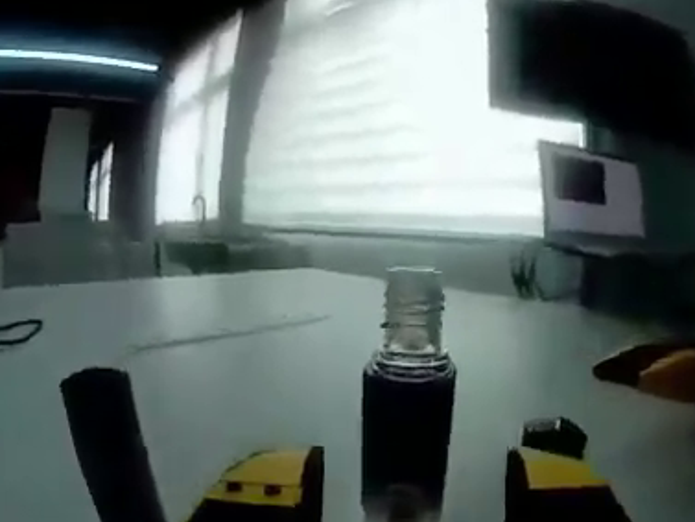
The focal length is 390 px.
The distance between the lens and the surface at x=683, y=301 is 2.5 ft.
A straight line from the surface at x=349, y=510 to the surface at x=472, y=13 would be 5.5 ft long.
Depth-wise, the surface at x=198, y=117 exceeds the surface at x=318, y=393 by 9.2 ft.
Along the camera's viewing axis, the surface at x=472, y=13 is 4.3 ft out.
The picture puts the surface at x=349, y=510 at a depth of 0.5 ft.
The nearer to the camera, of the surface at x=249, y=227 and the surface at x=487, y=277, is the surface at x=487, y=277.
